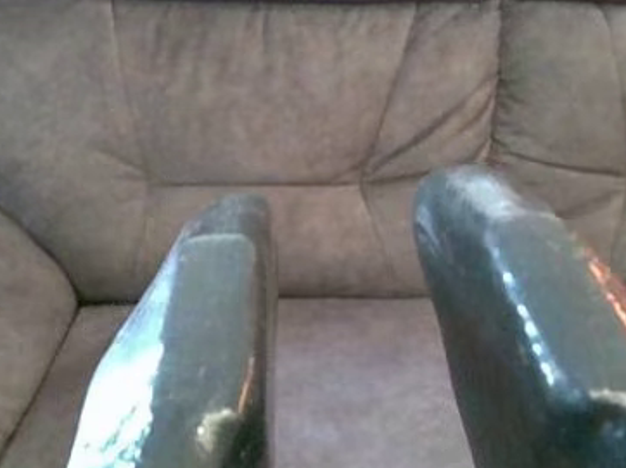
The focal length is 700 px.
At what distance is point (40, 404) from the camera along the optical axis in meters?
0.58

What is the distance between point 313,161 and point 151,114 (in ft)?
0.57

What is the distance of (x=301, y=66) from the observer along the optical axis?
0.72 m

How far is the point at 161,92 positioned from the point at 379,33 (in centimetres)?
23.9

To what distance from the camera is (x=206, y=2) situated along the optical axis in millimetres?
715

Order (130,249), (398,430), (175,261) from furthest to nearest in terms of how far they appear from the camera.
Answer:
(130,249), (398,430), (175,261)

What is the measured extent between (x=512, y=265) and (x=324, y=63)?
683 mm

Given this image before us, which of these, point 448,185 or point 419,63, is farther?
point 419,63

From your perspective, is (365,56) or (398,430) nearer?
(398,430)

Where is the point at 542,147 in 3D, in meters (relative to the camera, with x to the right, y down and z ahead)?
(0.250, -0.095, 0.768)

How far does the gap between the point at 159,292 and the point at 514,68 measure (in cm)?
75.8

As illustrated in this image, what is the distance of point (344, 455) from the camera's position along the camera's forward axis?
1.712ft

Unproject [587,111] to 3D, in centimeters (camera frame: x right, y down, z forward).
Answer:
(29.5, -13.3, 76.0)

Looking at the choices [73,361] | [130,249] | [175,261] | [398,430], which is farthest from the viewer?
[130,249]

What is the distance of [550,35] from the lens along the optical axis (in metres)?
0.76

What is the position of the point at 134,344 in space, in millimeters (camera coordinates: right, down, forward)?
(-17, 10, 63)

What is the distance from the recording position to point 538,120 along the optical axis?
765 millimetres

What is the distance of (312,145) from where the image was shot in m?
0.73

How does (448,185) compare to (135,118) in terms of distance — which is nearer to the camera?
(448,185)

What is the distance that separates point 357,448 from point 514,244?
48.7cm

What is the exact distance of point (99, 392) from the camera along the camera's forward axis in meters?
0.06

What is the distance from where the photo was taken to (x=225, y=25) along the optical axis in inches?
28.10

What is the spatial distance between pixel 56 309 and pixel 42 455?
0.19m
